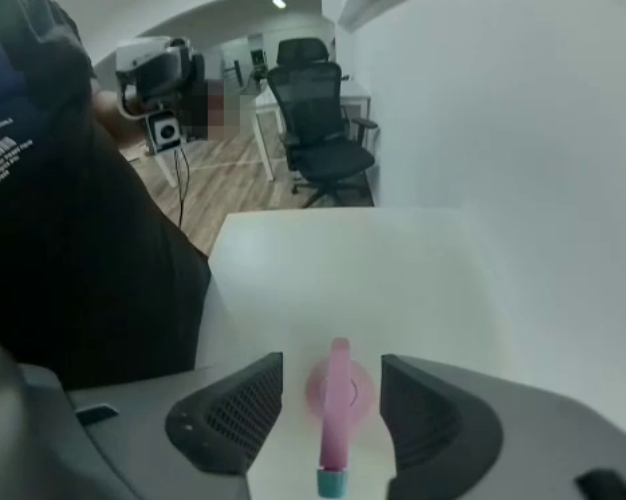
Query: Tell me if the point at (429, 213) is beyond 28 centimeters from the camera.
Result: Yes
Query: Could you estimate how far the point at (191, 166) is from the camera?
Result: 253.1 centimeters
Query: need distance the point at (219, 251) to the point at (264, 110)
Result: 147.9 centimeters
